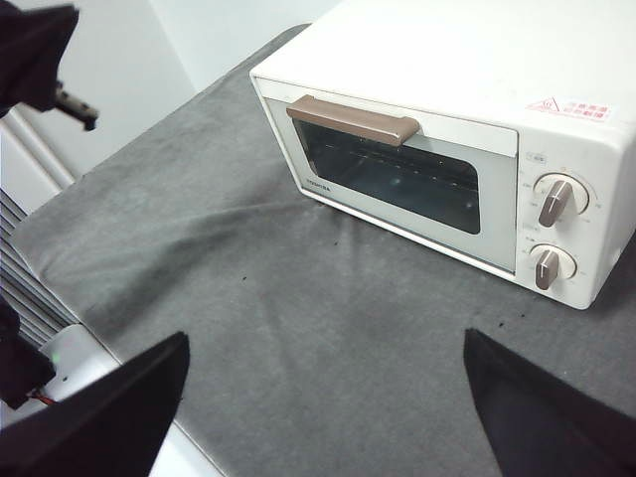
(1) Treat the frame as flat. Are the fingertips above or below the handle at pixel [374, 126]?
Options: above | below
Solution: below
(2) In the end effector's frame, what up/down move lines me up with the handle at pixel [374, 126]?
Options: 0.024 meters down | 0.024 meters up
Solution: 0.024 meters up
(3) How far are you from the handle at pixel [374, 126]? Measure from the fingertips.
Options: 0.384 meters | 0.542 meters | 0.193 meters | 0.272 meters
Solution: 0.272 meters
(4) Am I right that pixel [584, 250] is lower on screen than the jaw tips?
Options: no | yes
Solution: no
